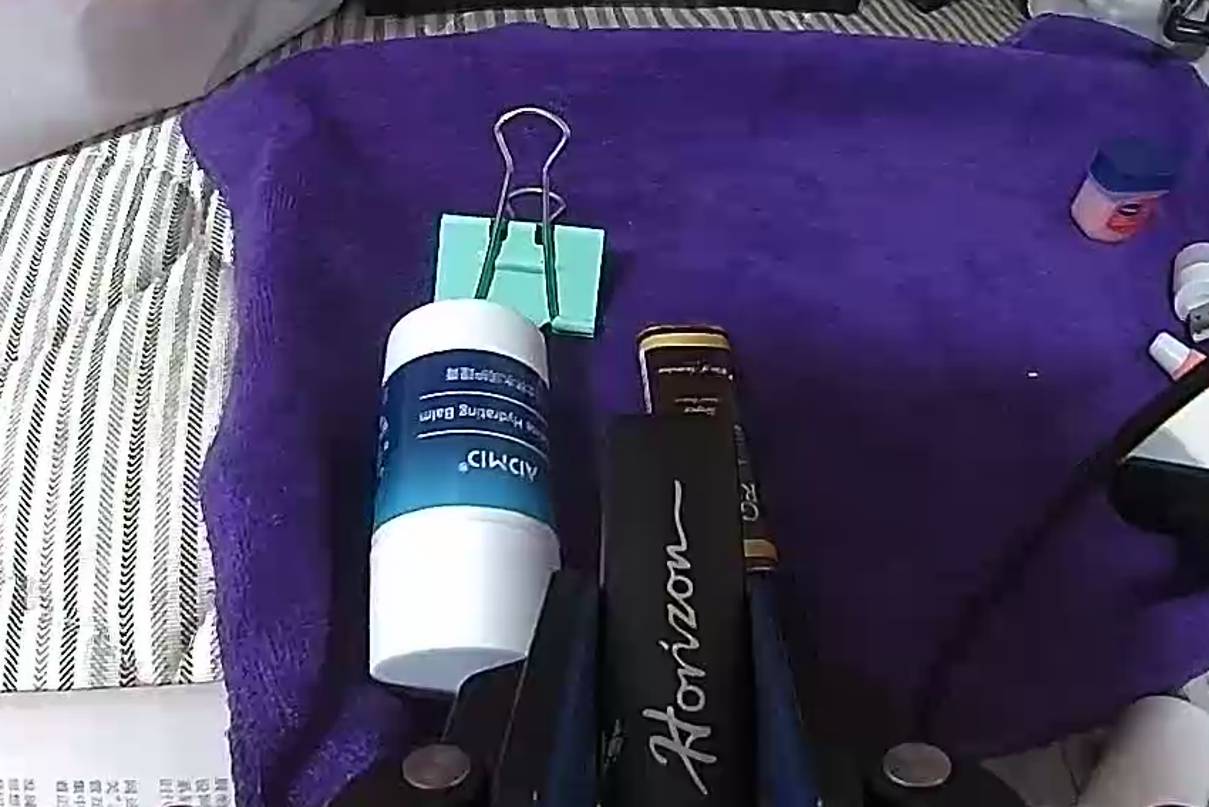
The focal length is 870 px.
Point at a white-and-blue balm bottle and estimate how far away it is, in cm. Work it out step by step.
Position in the image: (465, 486)
Opposite edges: (376, 491), (553, 504)
Size in the image = sqrt((553 - 376)^2 + (504 - 491)^2) = 177 px
True size ≈ 3.3 cm
Distance = focal length * true size / size in the image = 870 * 3.3 / 177 = 16.2 cm
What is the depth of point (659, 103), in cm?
25.8
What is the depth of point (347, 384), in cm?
18.5
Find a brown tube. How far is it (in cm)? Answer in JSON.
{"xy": [693, 372], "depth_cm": 20.6}
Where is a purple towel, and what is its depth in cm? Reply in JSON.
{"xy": [828, 187], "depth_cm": 26.9}
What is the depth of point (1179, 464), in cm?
19.4
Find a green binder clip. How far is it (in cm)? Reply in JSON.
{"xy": [529, 272], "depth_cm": 21.4}
